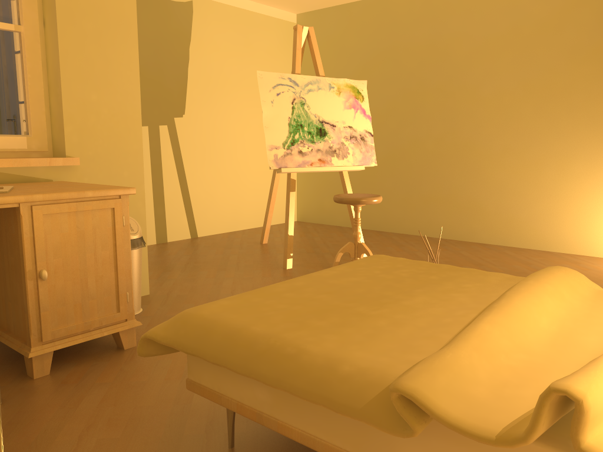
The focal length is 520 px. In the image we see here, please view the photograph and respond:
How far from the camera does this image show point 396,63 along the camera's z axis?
525cm

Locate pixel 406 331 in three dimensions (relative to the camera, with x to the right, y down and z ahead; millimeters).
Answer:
(268, 271, 1341)

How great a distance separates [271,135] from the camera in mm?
3787

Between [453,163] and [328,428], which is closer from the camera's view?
[328,428]

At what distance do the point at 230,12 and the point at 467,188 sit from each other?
292cm

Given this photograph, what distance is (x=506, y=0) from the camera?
14.8ft

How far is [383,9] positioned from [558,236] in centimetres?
278

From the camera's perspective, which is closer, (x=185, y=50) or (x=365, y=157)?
(x=365, y=157)

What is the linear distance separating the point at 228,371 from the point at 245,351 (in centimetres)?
17

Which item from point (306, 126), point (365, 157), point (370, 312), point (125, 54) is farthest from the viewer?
point (365, 157)

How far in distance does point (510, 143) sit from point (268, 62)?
2688mm

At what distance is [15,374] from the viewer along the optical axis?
207 centimetres

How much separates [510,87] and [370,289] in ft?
11.6

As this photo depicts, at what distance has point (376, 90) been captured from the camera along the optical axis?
543cm

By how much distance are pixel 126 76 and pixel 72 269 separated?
4.34 feet

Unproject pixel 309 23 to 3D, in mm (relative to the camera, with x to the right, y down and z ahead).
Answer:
(90, -2281, 5889)

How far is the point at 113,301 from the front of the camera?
2.26m

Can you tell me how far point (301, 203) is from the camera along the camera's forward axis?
6279mm

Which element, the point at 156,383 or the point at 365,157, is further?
the point at 365,157

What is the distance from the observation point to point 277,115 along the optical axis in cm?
384

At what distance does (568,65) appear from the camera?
13.9 feet

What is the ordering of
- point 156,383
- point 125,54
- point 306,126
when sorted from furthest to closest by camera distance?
1. point 306,126
2. point 125,54
3. point 156,383

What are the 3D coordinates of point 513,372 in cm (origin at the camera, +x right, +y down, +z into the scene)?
(45, 31, 110)
